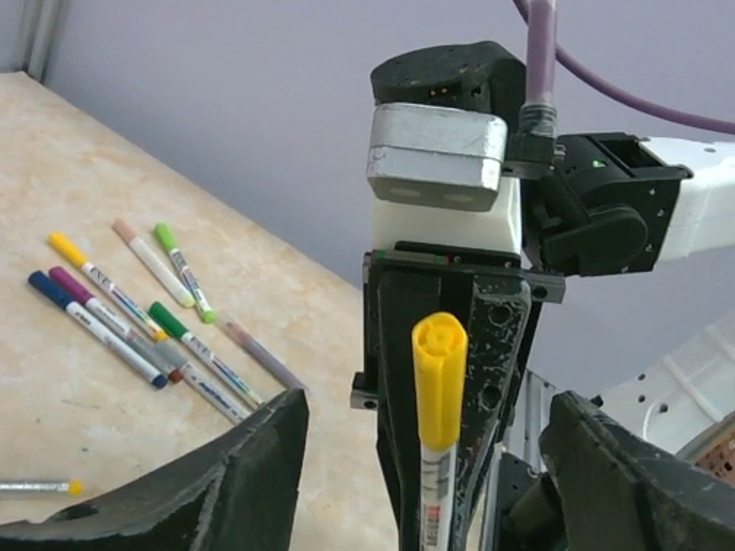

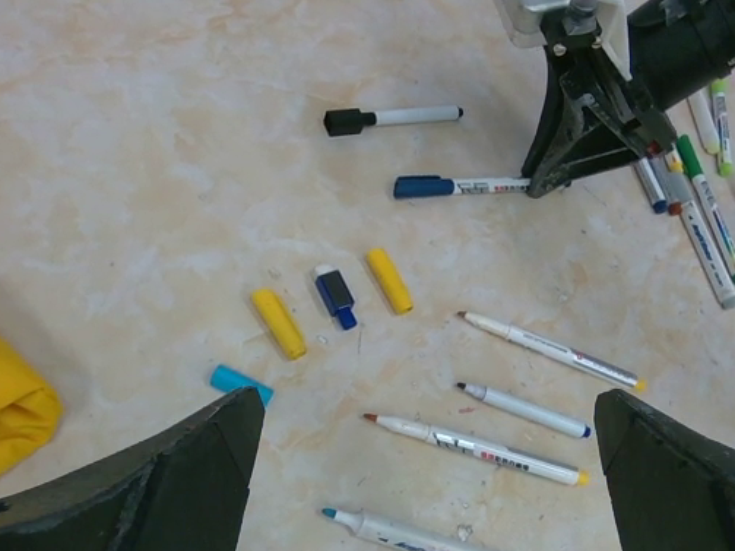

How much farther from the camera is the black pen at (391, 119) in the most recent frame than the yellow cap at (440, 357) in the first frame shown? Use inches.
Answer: 10 inches
